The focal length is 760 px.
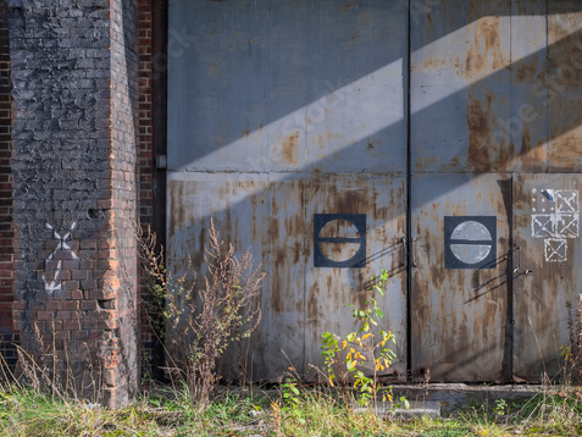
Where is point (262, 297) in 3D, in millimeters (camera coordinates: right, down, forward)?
(-247, 736, 7419)

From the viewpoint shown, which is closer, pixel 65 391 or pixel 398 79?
pixel 65 391

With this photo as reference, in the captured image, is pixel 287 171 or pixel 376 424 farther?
pixel 287 171

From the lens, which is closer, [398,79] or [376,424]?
[376,424]

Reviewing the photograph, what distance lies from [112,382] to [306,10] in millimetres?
3754

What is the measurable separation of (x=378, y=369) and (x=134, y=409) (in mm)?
2077

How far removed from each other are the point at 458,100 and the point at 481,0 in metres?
1.01

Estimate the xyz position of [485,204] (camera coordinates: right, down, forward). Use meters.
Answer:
(1.86, -0.13, 7.13)

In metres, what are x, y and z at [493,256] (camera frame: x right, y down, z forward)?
(1.93, 0.37, 7.13)

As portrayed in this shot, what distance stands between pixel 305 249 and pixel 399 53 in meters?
2.10

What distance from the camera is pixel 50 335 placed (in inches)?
237

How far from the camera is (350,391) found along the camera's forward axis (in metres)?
6.27

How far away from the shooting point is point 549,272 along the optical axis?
23.2 feet

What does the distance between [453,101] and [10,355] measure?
4.80m

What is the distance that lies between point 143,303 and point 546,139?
4047 millimetres

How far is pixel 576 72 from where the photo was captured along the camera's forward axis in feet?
22.9

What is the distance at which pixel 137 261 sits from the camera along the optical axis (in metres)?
6.73

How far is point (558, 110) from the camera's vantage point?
7008mm

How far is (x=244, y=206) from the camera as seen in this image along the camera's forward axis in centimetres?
742

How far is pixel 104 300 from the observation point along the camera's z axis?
5.95 m

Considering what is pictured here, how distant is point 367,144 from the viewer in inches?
286
